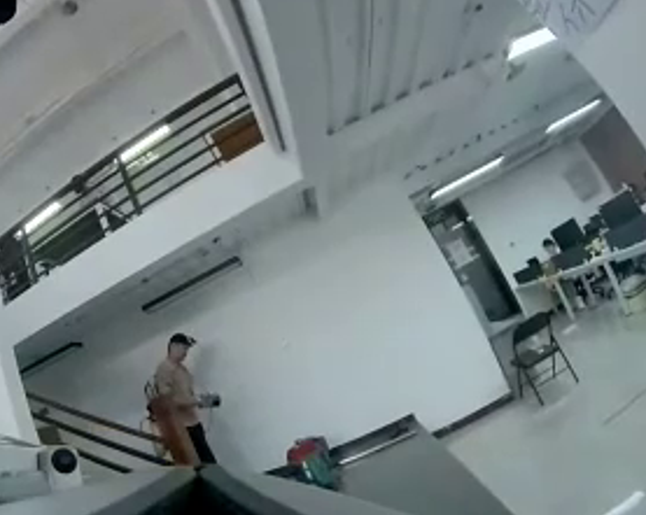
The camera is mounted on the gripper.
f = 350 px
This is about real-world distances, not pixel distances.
How much is the distance from the spot at pixel [12, 82] to the spot at pixel [68, 427]? -> I get 4.73 meters.
Along the optical axis, what's the offset from the spot at pixel [68, 427] to the spot at pixel [423, 231]? -> Looks like 1.67 meters.
Please identify which of the spot at pixel [159, 397] and the spot at pixel [262, 248] is nearest the camera. -> The spot at pixel [159, 397].
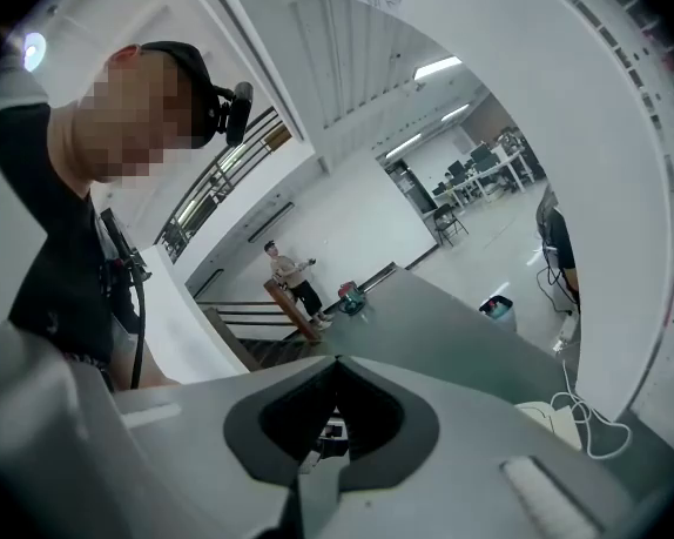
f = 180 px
How much is the distance from the spot at pixel [316, 257] to the spot at pixel [314, 209]? -> I get 1.05 meters.
Please identify which of the spot at pixel [343, 301] and the spot at pixel [316, 257] is nearest the camera. -> The spot at pixel [343, 301].
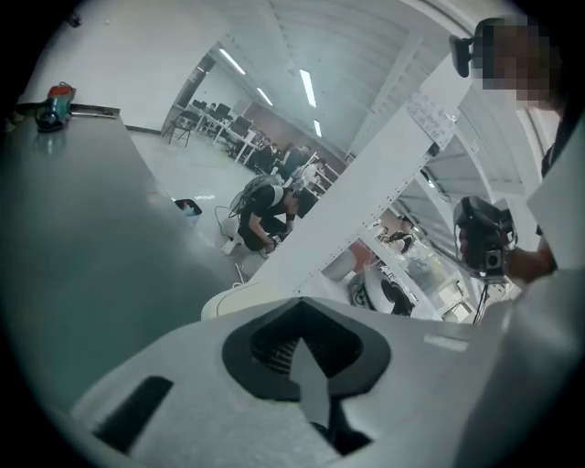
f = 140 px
How much is the distance from the spot at pixel [280, 239] to the spot at pixel [238, 283]? -> I get 0.70 meters.
Please identify which of the spot at pixel [179, 175] and the spot at pixel [238, 283] is nearest the camera. -> The spot at pixel [238, 283].
